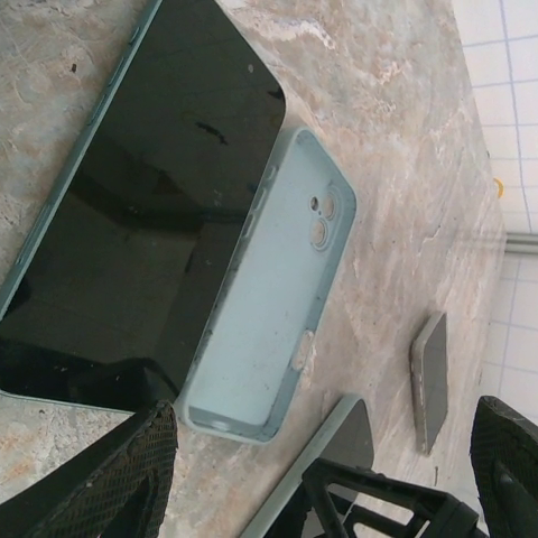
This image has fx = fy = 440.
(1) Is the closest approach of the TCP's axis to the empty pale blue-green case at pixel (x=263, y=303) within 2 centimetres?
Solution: No.
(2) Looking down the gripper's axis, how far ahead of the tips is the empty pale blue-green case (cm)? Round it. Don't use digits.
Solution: Eleven centimetres.
